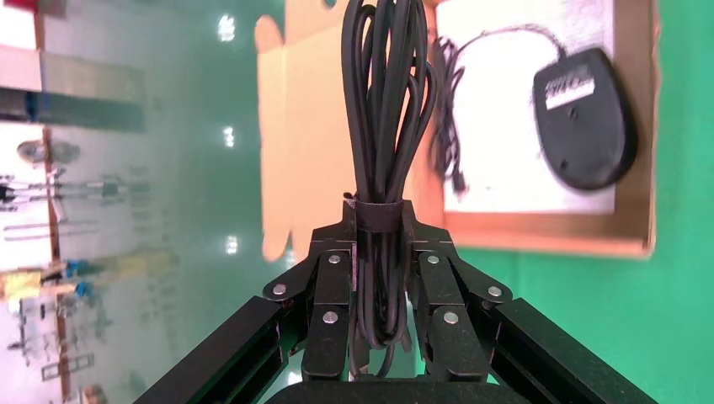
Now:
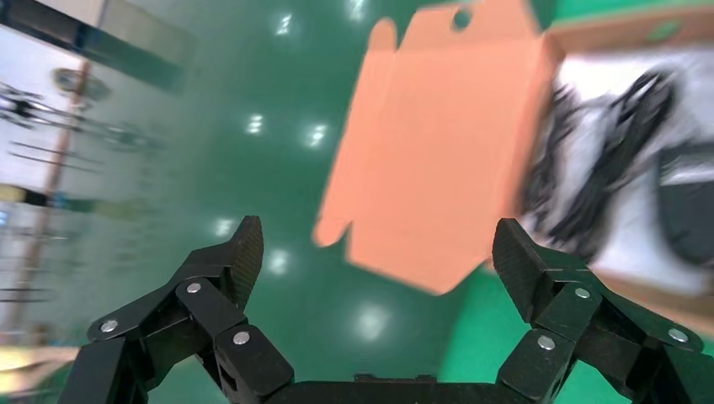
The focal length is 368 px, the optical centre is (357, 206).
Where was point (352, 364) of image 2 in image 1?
hidden
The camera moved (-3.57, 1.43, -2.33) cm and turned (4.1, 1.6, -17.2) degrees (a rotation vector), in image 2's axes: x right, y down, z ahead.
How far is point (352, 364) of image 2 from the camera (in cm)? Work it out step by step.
In image 1: hidden, so can't triangulate
Estimated depth: about 43.0 cm
